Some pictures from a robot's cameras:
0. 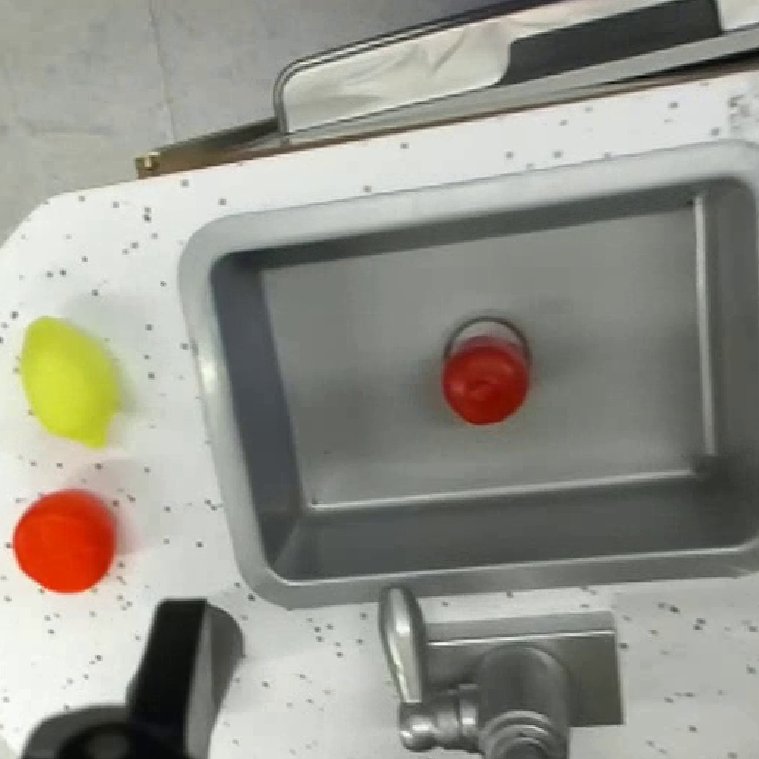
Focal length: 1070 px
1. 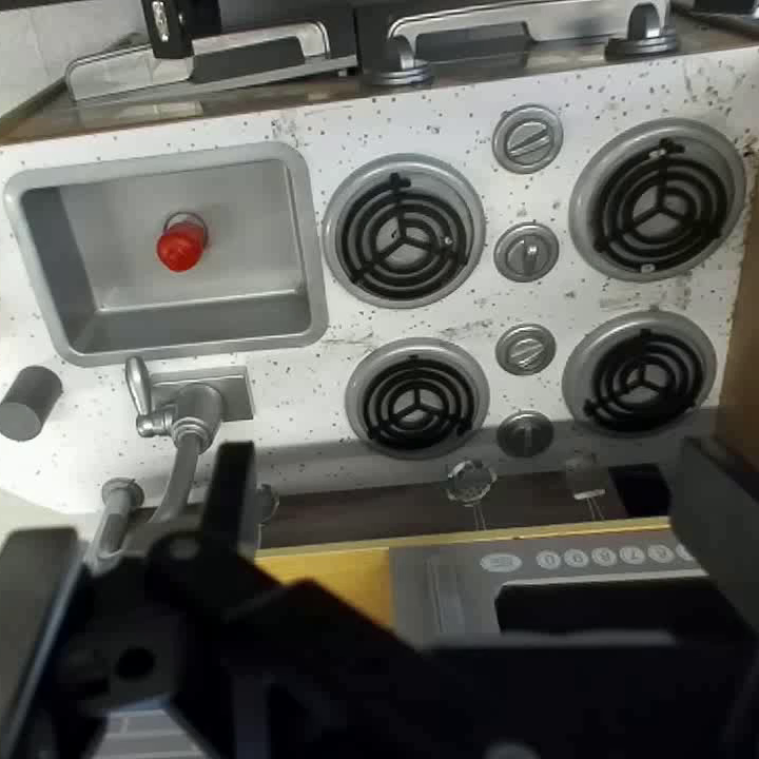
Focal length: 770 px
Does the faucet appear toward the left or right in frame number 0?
right
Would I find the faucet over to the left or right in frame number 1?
left
